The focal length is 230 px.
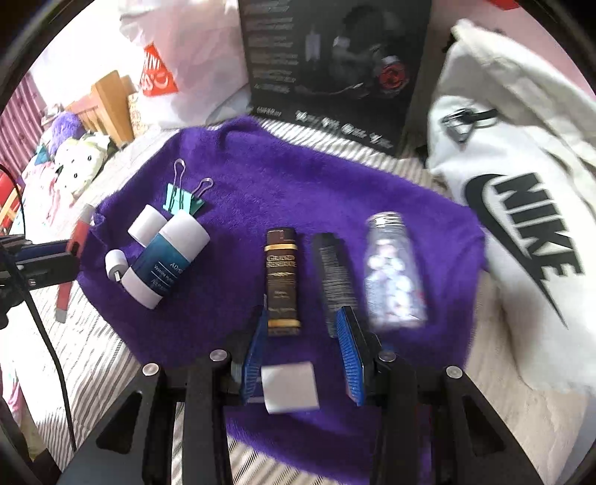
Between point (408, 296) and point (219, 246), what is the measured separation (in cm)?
14.6

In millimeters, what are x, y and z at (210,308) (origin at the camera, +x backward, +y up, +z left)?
(-155, -40, 68)

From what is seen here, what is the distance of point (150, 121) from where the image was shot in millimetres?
286

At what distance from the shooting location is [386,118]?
0.20 m

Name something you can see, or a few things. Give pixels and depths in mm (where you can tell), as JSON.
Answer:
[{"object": "white plug", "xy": [290, 385], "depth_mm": 108}, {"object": "black stick", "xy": [333, 276], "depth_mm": 153}, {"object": "brown Grand Reserve lighter", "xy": [282, 279], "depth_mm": 154}, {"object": "clear pill bottle", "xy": [393, 272]}, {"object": "towel", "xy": [298, 178], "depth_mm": 204}]

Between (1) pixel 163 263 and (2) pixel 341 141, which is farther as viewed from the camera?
(2) pixel 341 141

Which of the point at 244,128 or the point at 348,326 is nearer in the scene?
the point at 348,326

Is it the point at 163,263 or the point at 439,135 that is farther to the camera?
the point at 439,135

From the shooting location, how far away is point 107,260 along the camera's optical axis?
152 millimetres

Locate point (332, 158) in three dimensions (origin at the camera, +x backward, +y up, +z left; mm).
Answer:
(-182, 80, -26)

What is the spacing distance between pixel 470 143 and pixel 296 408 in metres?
0.24

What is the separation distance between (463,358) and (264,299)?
0.14 meters

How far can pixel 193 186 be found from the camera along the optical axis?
0.710 ft

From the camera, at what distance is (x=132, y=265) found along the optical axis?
0.14 metres

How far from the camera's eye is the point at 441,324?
0.437 feet

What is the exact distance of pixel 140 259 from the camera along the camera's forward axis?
13.8 centimetres

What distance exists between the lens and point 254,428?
4.21 inches

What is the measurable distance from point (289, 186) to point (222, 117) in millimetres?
189
